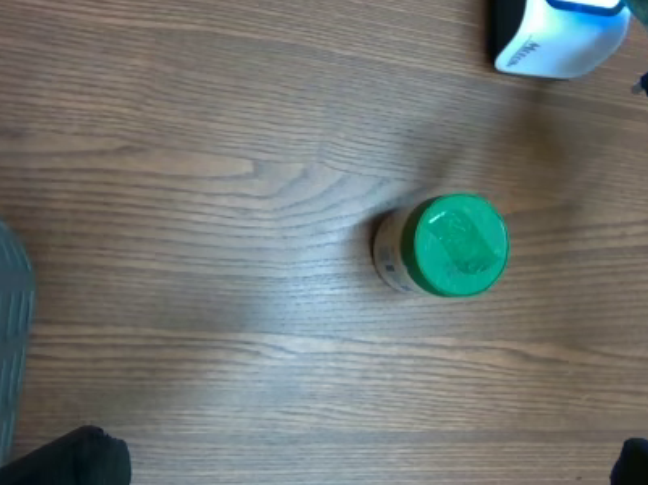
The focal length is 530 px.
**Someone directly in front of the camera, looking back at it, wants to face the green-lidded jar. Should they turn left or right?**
left

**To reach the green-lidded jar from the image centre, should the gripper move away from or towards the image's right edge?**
towards

